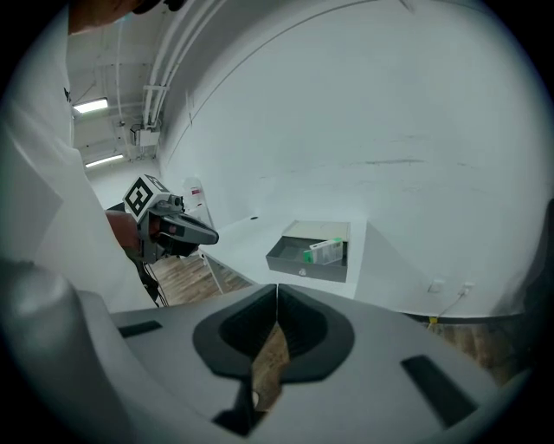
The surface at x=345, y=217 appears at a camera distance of 66.8cm.
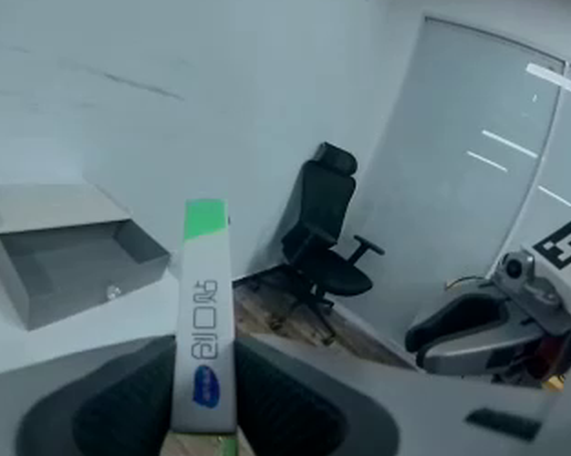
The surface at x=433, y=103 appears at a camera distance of 173.5cm.
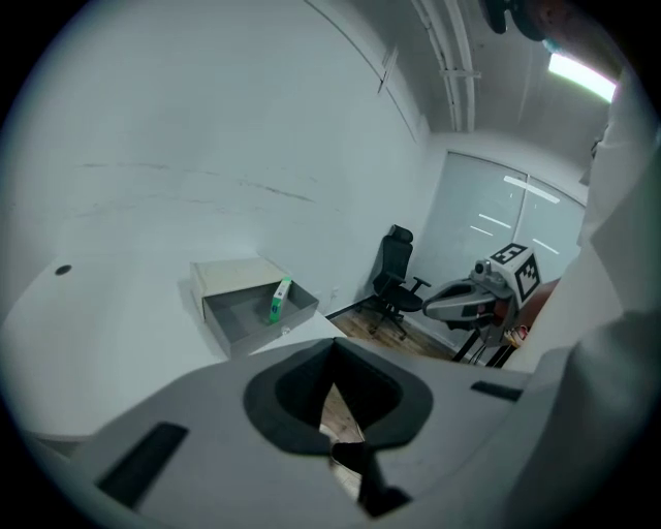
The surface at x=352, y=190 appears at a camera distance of 95.4cm.
